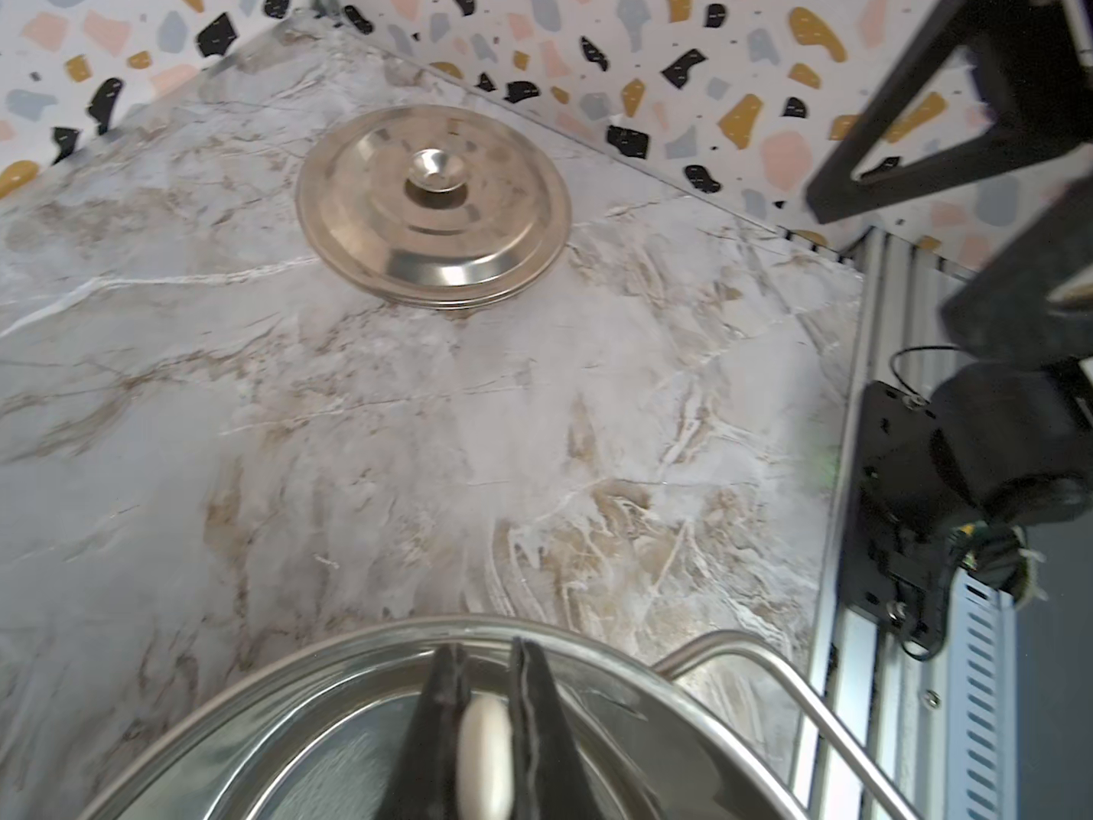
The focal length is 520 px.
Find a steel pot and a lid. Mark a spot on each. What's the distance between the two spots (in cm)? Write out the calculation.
Steel pot: pixel (284, 751), depth ≈ 28.0 cm
Lid: pixel (432, 200), depth ≈ 47.3 cm
Offset in the image plane ≈ 34.8 cm
Depth offset = 47.3 - 28.0 = 19.3 cm
Total distance = sqrt(offset in the image plane^2 + depth offset^2) = sqrt(34.8^2 + 19.3^2) = 39.8 cm
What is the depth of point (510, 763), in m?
0.08
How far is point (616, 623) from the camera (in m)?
0.34
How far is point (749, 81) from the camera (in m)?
0.53
